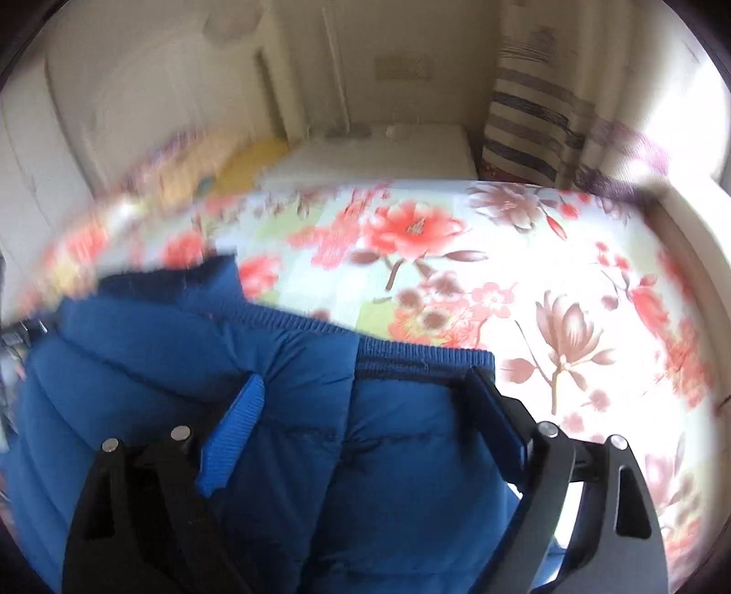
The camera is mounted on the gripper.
Q: What's the distance to the point at (x=293, y=345) from the camera position in inches? Number only.
A: 5.5
Q: Guess how far the point at (x=475, y=189) is from the lens. (Unit: inches) Number only.
A: 9.4
Q: I'd like the distance from the camera to the point at (x=542, y=442). (Unit: inches) Number only.
A: 2.5
Q: camera-to-point at (x=304, y=76) minus camera-to-point at (x=526, y=88) in inches? Number only.
A: 12.3
Q: How far is the point at (x=576, y=120) from where the picture was taken in inches? Number only.
A: 10.5
Q: what is distance of the point at (x=313, y=158) to the camera
(Unit: inches) Number only.
A: 26.6
